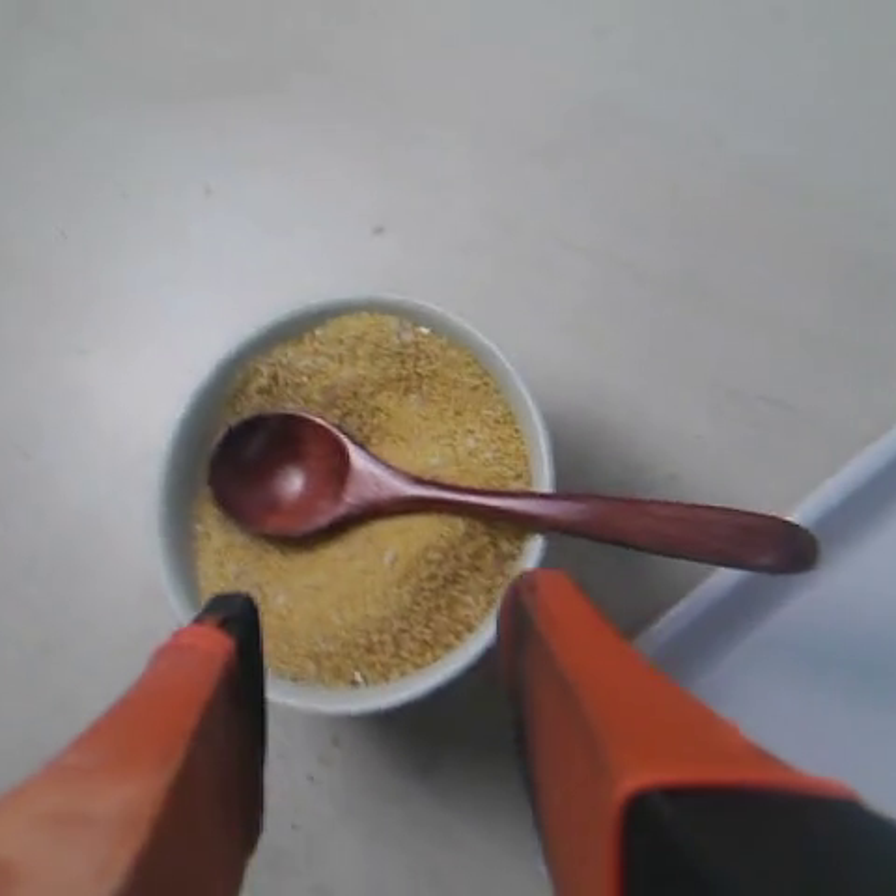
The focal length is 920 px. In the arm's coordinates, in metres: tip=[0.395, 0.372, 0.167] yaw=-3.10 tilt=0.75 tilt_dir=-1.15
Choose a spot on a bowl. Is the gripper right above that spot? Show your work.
Bowl: at (183, 467)
Spot straight below the gripper: (563, 705)
Gap right in the image ≈ -0.107 m
Gap up in the image ≈ 0.070 m
Image right, in the arm's axes = (cos(yaw), sin(yaw)) = (cos(-3.10), sin(-3.10)) = (-0.999, -0.042)
Image up, in the arm's axes = (-sin(yaw), cos(yaw)) = (0.042, -0.999)
Move = gap right · image right + gap up · image up = -0.107 · (-0.999, -0.042) + 0.070 · (0.042, -0.999) = (0.110, -0.065) m
Target = tip + move = (0.395, 0.372) + (0.110, -0.065) = (0.505, 0.307) m
Distance to move = √(0.110² + (-0.065)²) = 0.128 m
Lined up (within 0.02 m)? 0.128 ≥ 0.02, so no
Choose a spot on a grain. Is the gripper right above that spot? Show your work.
Grain: at (420, 400)
Spot straight below the gripper: (563, 705)
Gap right in the image ≈ -0.032 m
Gap up in the image ≈ 0.087 m
Image right, in the arm's axes = (cos(yaw), sin(yaw)) = (cos(-3.10), sin(-3.10)) = (-0.999, -0.042)
Image up, in the arm's axes = (-sin(yaw), cos(yaw)) = (0.042, -0.999)
Move = gap right · image right + gap up · image up = -0.032 · (-0.999, -0.042) + 0.087 · (0.042, -0.999) = (0.036, -0.086) m
Target = tip + move = (0.395, 0.372) + (0.036, -0.086) = (0.431, 0.286) m
Distance to move = √(0.036² + (-0.086)²) = 0.093 m
Lined up (within 0.02 m)? 0.093 ≥ 0.02, so no
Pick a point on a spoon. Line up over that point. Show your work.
Spoon: at (531, 506)
Spot straight below the gripper: (563, 705)
Gap right in the image ≈ 0.002 m
Gap up in the image ≈ 0.048 m
Image right, in the arm's axes = (cos(yaw), sin(yaw)) = (cos(-3.10), sin(-3.10)) = (-0.999, -0.042)
Image up, in the arm's axes = (-sin(yaw), cos(yaw)) = (0.042, -0.999)
Move = gap right · image right + gap up · image up = 0.002 · (-0.999, -0.042) + 0.048 · (0.042, -0.999) = (0.000, -0.048) m
Target = tip + move = (0.395, 0.372) + (0.000, -0.048) = (0.395, 0.324) m
Distance to move = √(0.000² + (-0.048)²) = 0.048 m
Already lined up (within 0.02 m)? 0.048 ≥ 0.02, so no
